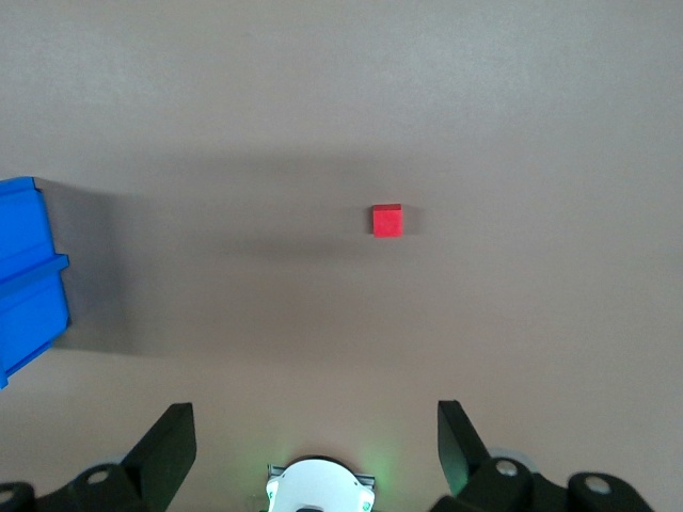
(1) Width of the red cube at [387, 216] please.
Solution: Approximately 36 mm
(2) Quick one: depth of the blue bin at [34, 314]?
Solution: Approximately 579 mm
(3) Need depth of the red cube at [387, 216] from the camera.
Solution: Approximately 515 mm
